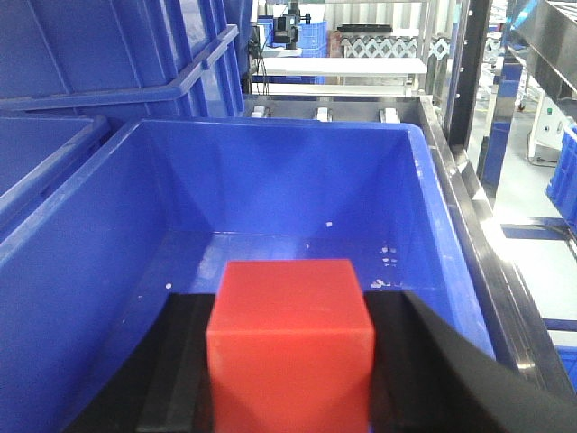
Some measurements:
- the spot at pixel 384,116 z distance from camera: 0.978 m
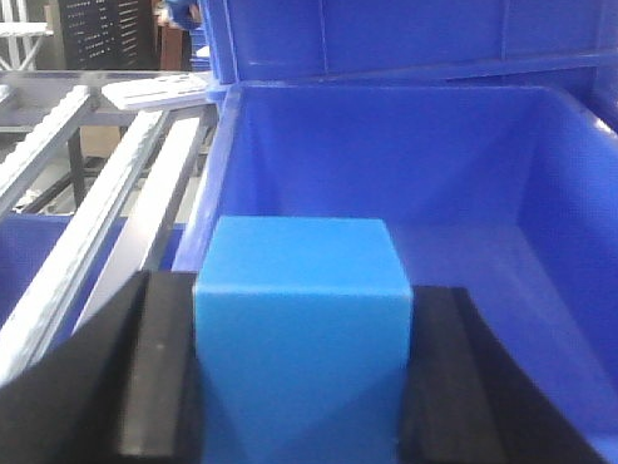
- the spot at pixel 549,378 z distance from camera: 0.551 m
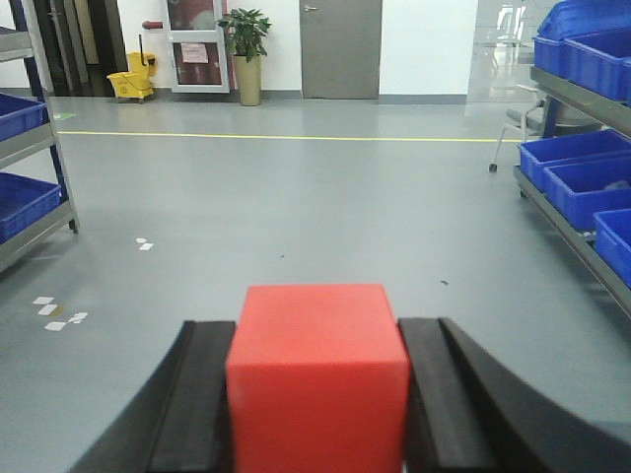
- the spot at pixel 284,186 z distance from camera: 2.981 m
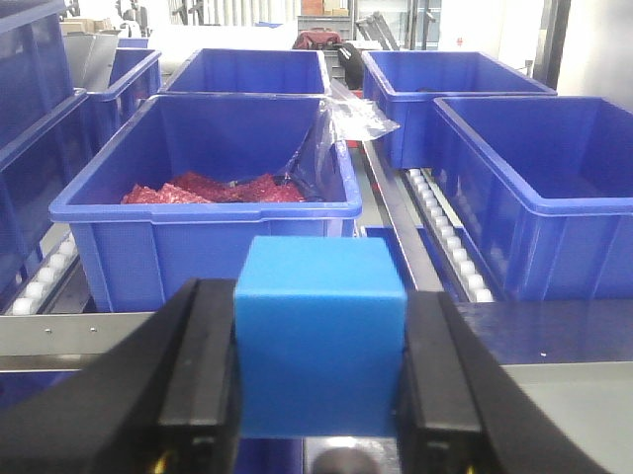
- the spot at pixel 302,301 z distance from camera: 0.093 m
